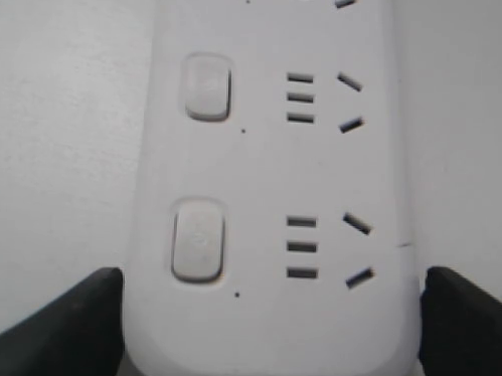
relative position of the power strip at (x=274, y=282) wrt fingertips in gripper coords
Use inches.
0.0 inches to the left, then 0.4 inches up, then 0.0 inches forward

